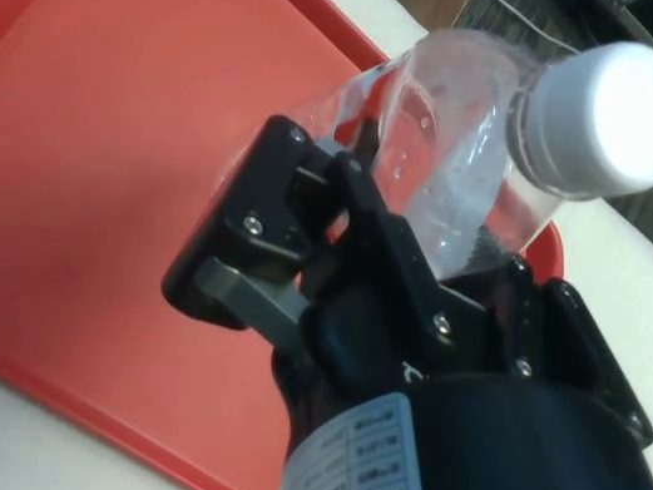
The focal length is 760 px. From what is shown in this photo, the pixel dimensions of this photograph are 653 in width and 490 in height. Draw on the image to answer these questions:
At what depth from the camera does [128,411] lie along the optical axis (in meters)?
0.366

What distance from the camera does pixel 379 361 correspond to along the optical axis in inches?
5.40

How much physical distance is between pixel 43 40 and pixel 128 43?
0.132 ft

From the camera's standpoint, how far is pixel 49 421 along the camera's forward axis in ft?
1.148

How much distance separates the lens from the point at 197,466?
381mm

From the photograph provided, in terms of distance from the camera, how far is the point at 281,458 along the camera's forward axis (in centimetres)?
40.5

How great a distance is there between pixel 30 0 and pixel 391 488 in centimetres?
32.3

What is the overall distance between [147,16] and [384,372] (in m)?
0.302

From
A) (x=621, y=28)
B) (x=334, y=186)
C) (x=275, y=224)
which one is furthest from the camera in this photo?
(x=621, y=28)

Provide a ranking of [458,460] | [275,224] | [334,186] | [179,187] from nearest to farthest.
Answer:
1. [458,460]
2. [275,224]
3. [334,186]
4. [179,187]

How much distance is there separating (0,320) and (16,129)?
8.7cm

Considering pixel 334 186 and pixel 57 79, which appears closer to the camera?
pixel 334 186

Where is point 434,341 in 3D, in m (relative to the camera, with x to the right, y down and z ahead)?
(0.020, 0.018, 0.138)

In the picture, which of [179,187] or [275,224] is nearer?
[275,224]

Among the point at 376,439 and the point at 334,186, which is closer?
the point at 376,439

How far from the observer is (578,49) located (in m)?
1.675

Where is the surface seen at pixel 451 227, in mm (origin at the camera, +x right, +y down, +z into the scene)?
(32, -4, 198)

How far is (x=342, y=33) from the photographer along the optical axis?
0.432 meters

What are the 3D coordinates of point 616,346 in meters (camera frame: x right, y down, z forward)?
(0.203, 0.072, 0.543)

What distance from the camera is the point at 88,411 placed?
0.352 m

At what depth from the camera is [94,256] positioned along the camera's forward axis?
0.364 meters

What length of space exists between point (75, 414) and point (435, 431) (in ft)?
0.886

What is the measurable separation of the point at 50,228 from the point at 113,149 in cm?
4.9
